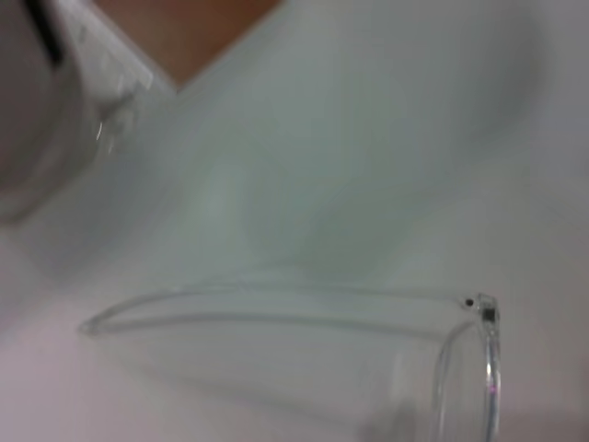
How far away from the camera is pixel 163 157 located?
0.232 meters

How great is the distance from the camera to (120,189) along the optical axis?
0.225m

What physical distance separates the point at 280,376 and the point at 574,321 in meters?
0.132

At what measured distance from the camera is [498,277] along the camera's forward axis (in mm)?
245

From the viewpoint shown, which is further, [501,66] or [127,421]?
[501,66]

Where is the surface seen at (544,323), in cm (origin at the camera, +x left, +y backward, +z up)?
(-10.5, -24.3, -4.4)

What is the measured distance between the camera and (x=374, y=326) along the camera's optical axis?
23.0 centimetres

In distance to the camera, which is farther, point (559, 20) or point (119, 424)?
point (559, 20)

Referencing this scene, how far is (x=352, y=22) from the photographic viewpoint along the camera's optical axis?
0.263 m

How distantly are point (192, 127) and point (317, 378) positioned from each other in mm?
116

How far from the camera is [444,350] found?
0.768ft

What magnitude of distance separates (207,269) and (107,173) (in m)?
0.056

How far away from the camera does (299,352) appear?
8.75 inches

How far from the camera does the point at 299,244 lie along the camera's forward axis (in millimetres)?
233

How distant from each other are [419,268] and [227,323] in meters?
0.084

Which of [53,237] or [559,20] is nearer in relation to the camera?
[53,237]

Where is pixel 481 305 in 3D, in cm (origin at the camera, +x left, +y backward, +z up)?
(-7.8, -24.2, -3.6)

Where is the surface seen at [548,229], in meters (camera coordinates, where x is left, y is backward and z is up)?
(-0.112, -0.255, -0.003)

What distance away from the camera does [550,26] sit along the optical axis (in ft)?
0.926

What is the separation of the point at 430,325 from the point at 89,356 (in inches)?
5.34
